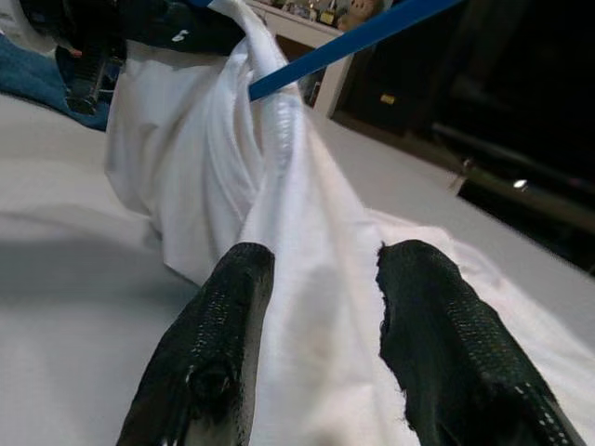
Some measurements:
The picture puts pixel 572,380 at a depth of three hundred forty-five millimetres.
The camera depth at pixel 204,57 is two hundred thirteen millimetres.
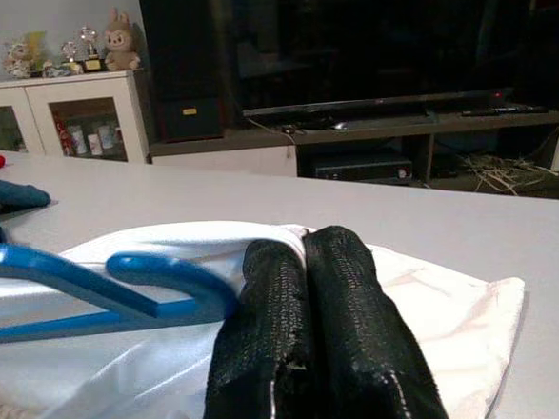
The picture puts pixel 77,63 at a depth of one thousand four hundred sixteen millimetres.
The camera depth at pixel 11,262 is sixty-two millimetres.
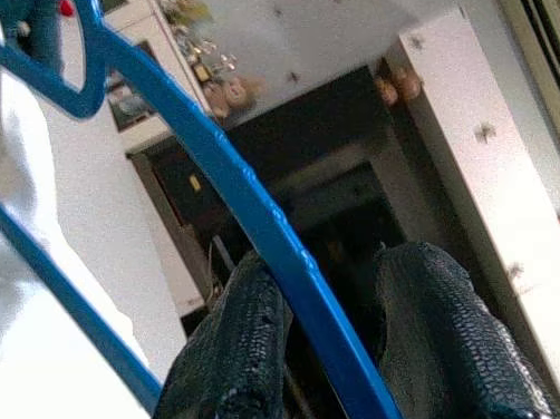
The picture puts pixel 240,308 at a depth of seventy-two millimetres.
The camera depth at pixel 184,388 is sixty-three millimetres.
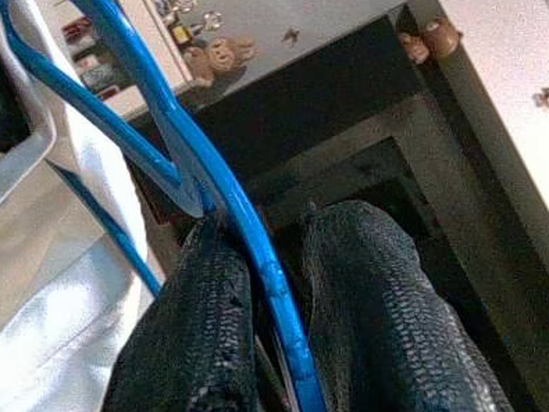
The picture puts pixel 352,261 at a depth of seventy-five millimetres.
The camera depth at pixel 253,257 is seventy-eight millimetres.
